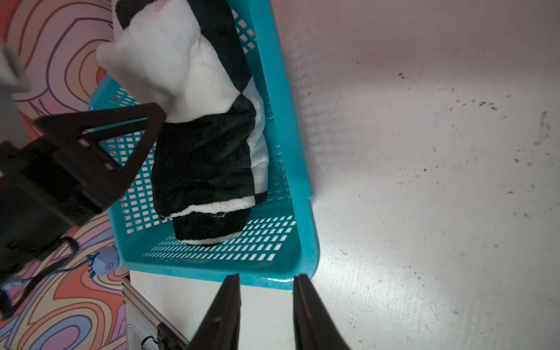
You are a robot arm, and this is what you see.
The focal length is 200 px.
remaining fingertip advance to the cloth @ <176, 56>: 14.7 cm
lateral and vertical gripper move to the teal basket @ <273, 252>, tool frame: 0.2 cm left, then 5.8 cm down
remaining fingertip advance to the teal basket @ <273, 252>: 7.5 cm
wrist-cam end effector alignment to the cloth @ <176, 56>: 9.4 cm left, then 9.8 cm up
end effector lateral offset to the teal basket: 0.2 cm left
